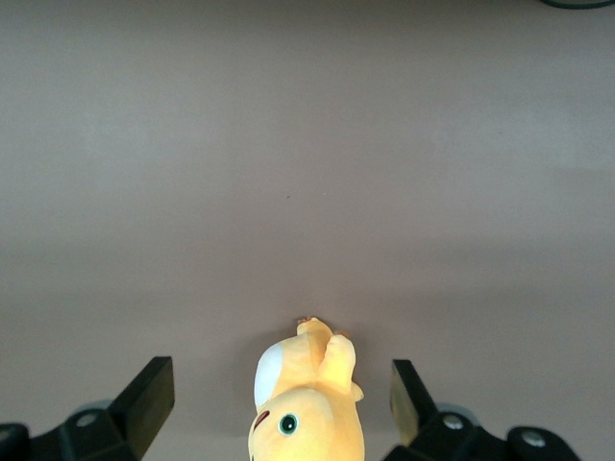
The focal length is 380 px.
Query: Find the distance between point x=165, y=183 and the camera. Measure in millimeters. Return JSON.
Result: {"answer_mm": 528}
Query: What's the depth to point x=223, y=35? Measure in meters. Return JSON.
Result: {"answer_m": 0.501}
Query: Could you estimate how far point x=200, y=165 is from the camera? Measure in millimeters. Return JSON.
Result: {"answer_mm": 523}
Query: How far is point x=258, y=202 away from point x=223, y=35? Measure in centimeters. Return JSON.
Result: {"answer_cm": 22.3}
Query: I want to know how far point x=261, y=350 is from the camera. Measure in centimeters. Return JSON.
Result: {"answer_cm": 55.1}
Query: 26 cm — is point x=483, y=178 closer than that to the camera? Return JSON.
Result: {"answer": false}
